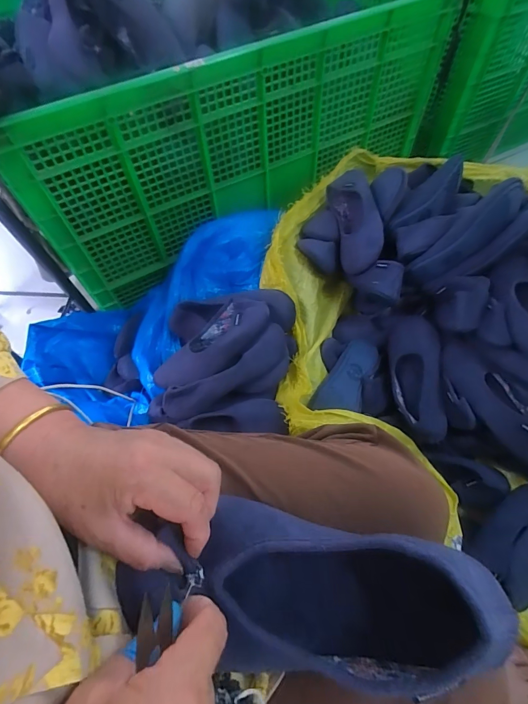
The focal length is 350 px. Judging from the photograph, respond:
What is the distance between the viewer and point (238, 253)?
32.76 inches

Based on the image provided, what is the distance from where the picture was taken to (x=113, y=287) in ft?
2.886

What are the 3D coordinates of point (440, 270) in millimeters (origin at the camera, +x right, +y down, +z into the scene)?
(366, -168, 728)

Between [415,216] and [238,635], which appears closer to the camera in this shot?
[238,635]

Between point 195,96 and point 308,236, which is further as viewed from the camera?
point 308,236

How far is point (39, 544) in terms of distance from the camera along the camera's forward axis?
0.188m

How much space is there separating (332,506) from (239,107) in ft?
2.497

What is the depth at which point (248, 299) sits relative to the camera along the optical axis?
70.3 cm

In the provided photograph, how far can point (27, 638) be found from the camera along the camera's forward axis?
0.462 feet

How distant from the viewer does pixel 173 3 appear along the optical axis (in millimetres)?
826

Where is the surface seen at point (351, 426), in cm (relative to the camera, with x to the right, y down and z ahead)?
(9.6, 8.2, 38.3)

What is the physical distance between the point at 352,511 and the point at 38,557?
0.207 metres

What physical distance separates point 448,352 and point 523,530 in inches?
13.21

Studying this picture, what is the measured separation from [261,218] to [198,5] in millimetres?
495

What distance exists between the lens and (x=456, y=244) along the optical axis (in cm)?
68.5

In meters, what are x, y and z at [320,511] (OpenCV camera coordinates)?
(0.044, 0.125, 0.274)

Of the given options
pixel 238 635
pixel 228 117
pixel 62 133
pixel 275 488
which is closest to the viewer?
pixel 238 635

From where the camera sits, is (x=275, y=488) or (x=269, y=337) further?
(x=269, y=337)

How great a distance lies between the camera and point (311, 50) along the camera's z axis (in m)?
0.675

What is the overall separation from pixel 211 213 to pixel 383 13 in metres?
0.519

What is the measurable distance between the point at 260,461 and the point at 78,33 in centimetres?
80.4

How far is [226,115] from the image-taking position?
2.322ft

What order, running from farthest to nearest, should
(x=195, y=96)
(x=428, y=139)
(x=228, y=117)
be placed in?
(x=428, y=139) → (x=228, y=117) → (x=195, y=96)
